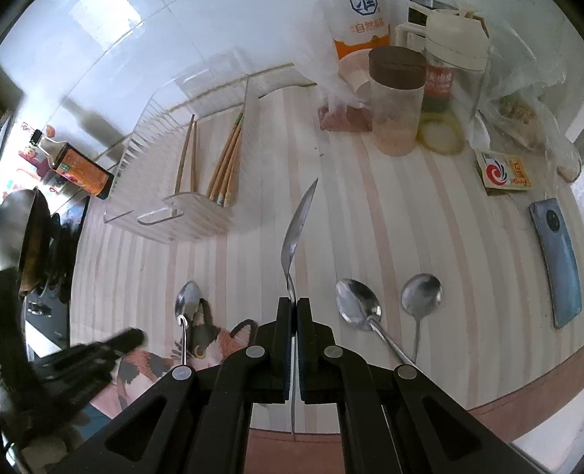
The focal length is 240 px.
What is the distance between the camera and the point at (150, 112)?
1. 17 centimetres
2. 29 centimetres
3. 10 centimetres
2

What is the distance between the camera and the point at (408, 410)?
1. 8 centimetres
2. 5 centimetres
2

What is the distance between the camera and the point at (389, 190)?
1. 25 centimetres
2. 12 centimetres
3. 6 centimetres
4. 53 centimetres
1

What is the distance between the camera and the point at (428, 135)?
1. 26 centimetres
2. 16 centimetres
1

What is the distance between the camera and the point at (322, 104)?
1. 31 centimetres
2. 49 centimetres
1

